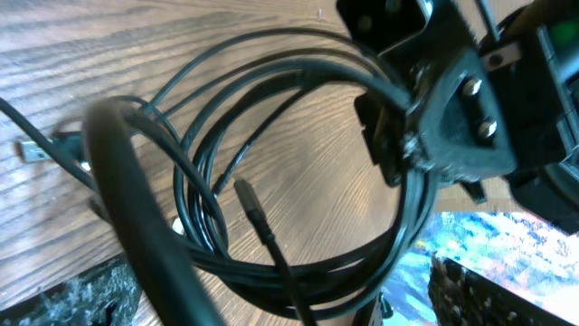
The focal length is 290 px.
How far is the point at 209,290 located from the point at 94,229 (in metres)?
0.108

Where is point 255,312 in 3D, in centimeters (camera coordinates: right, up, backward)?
(-3.5, -14.8, -29.1)

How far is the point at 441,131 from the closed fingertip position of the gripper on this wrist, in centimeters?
7.9

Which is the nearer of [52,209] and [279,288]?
[279,288]

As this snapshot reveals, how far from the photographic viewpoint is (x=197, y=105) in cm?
25.1

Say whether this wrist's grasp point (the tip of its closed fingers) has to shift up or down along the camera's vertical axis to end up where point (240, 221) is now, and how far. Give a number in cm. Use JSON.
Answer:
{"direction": "down", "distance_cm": 2.2}

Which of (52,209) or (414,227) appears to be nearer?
(414,227)

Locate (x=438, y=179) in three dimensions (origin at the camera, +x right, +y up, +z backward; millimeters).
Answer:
(57, -6, -113)

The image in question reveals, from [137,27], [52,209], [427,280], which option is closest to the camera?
[52,209]

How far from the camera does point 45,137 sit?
0.159 metres

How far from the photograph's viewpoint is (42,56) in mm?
161

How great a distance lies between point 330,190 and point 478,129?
329 millimetres

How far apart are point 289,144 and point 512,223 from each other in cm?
82.5

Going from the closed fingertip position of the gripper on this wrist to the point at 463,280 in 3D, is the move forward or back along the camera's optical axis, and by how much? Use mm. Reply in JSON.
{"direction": "back", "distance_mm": 17}

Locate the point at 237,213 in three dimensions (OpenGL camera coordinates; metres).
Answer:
(-0.051, -0.047, -0.282)

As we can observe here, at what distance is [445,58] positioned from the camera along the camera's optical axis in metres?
0.142

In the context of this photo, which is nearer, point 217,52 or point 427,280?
point 217,52

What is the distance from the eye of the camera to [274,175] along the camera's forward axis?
1.111 ft

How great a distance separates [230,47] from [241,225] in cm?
17.6

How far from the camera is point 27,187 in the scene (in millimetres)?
151

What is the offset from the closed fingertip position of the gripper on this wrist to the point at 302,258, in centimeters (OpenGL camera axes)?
(1.7, -8.7, -28.0)

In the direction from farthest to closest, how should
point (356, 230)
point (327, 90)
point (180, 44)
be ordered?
1. point (356, 230)
2. point (327, 90)
3. point (180, 44)

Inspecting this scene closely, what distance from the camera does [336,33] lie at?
1.805 feet

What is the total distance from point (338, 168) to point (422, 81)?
1.215ft

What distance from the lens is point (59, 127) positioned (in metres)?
0.165

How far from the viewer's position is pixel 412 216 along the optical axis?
0.104 m

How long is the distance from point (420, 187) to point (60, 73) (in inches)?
7.85
